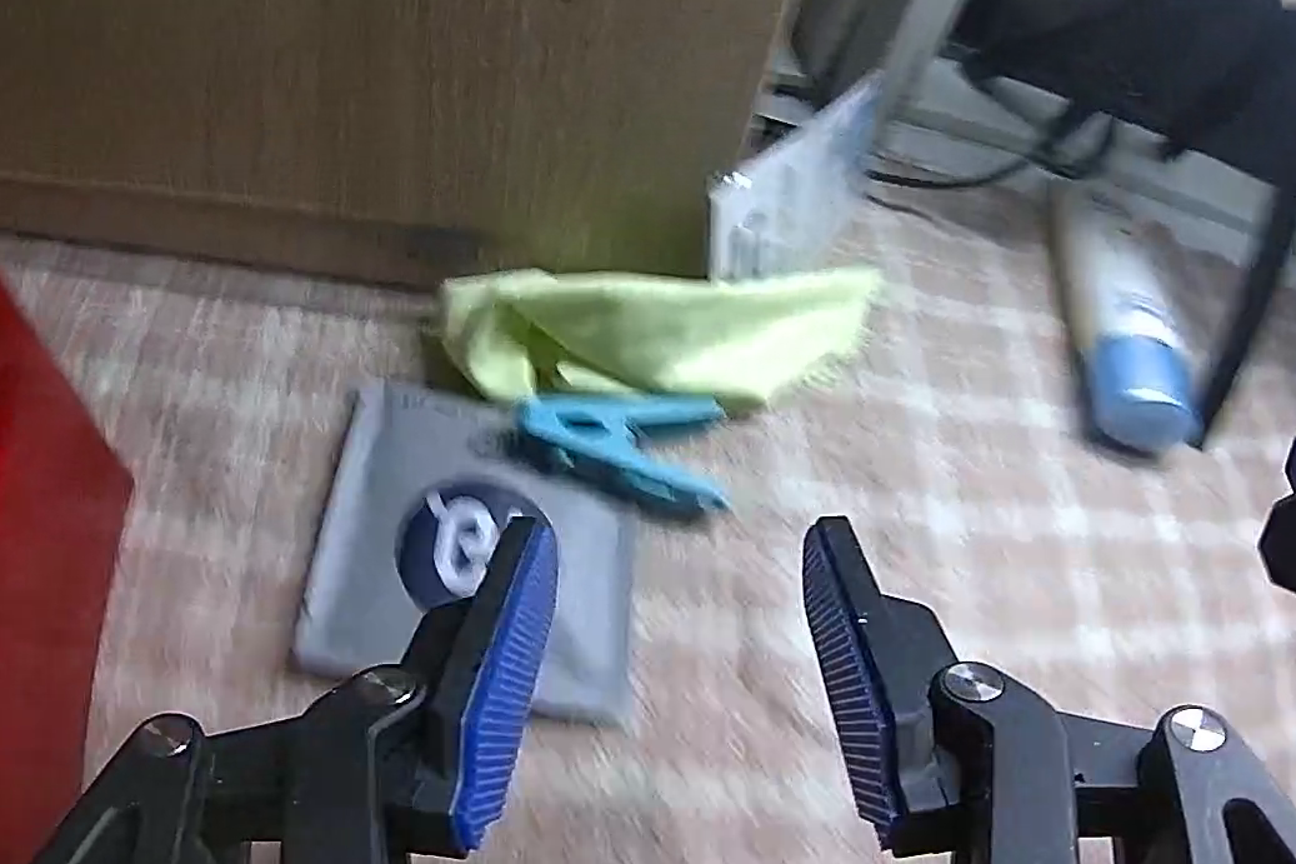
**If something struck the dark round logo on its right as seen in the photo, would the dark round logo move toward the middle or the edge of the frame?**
The edge

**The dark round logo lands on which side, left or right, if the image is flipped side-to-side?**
Right

